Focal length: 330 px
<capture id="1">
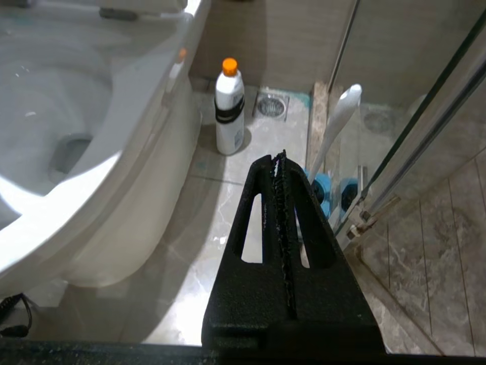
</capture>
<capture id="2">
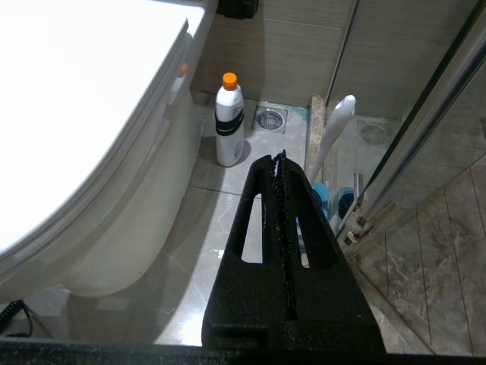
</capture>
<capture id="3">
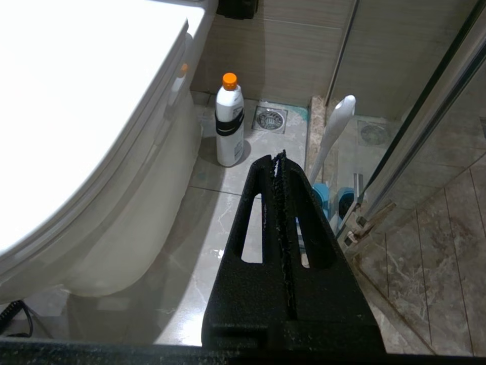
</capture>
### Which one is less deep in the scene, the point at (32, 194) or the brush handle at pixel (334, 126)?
The point at (32, 194).

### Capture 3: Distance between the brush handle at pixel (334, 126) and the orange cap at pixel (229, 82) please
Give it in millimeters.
About 302mm.

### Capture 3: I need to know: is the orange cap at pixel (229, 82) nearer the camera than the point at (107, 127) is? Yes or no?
No.

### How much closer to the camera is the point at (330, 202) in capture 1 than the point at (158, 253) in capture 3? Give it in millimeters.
112mm.

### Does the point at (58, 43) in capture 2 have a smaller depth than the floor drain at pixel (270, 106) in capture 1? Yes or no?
Yes.

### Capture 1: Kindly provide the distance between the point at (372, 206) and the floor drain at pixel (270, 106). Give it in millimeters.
About 592mm.

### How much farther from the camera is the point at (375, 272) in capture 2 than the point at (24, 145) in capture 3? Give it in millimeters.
316mm.

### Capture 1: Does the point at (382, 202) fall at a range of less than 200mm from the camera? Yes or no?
No.

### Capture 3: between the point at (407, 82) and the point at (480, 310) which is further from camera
The point at (480, 310).

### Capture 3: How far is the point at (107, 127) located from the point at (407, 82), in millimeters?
About 329mm.

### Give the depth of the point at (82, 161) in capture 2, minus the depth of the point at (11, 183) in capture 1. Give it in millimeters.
-182mm.

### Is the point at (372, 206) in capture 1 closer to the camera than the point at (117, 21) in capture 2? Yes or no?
Yes.

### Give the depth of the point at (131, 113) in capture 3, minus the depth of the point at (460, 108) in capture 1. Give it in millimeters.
139mm.

